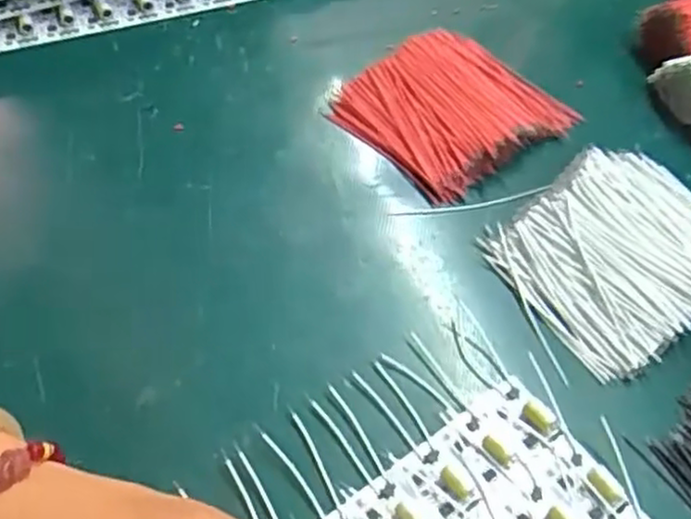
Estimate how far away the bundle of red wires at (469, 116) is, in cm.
38.3
